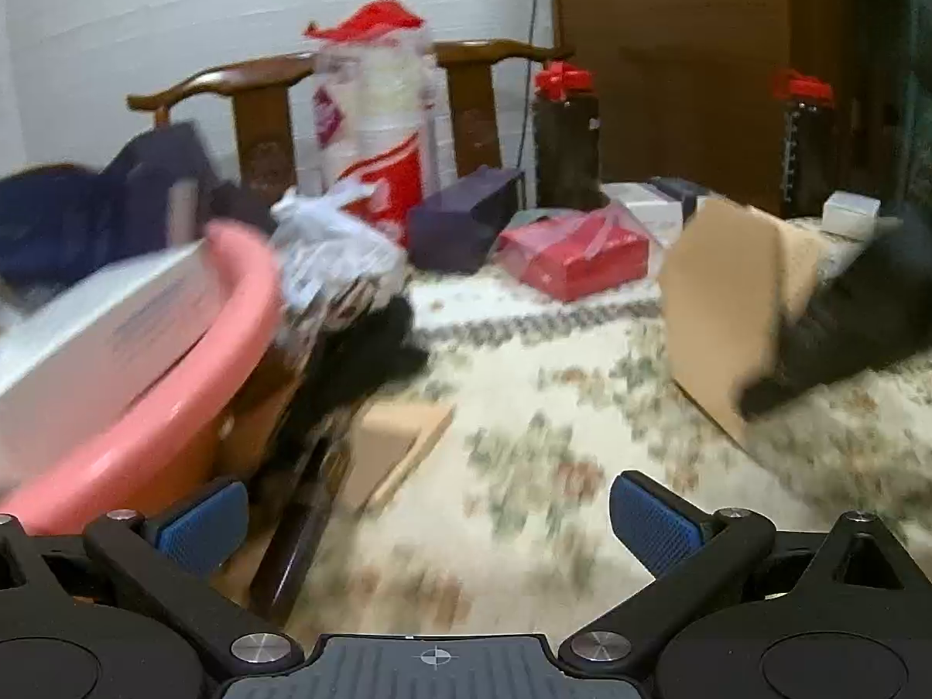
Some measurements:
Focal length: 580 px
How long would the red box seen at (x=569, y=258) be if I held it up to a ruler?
Approx. 0.114 meters.
